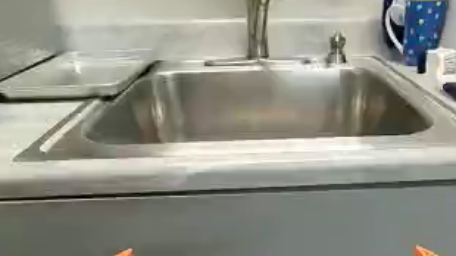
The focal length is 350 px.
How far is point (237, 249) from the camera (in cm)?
46.4
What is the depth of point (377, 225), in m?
0.459
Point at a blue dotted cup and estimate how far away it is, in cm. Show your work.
Pixel: (425, 15)
Opposite edges: (404, 30), (441, 33)
Apparent size = √((441 − 404)² + (33 − 30)²) = 37 px
Physical size ≈ 7.4 cm
Depth = focal length × physical size / apparent size = 350 × 7.4 / 37 = 70.0 cm
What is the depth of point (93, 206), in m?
0.422
